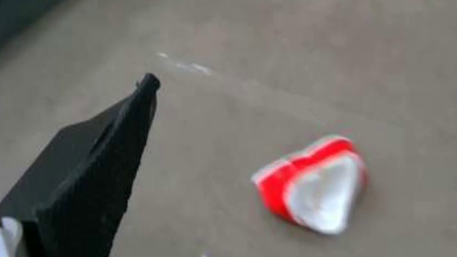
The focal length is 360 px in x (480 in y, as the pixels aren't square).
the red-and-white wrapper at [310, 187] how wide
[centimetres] ~14.1 centimetres
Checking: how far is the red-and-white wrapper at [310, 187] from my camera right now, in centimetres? ~48.9 centimetres
